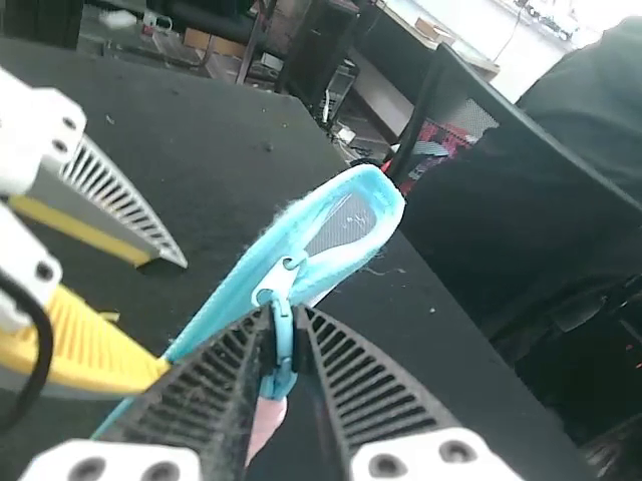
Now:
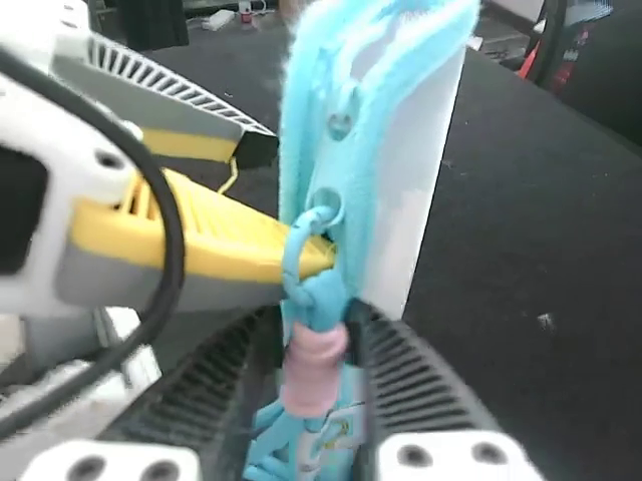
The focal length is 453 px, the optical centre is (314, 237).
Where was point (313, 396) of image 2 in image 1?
hidden
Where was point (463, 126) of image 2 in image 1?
hidden
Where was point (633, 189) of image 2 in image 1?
[408, 300]
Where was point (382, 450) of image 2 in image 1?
on the gripper
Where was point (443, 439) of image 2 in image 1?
on the gripper
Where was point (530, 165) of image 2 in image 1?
hidden
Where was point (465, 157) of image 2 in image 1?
hidden
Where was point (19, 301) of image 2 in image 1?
out of view
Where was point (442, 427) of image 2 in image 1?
on the gripper
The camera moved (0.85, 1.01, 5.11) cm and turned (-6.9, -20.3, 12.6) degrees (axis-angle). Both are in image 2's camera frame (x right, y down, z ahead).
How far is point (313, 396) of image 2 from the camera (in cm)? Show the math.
Same point in image 1: hidden, so can't triangulate
Estimated depth: about 13.0 cm
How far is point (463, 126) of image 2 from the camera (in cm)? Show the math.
Same point in image 1: hidden, so can't triangulate
Estimated depth: about 42.9 cm
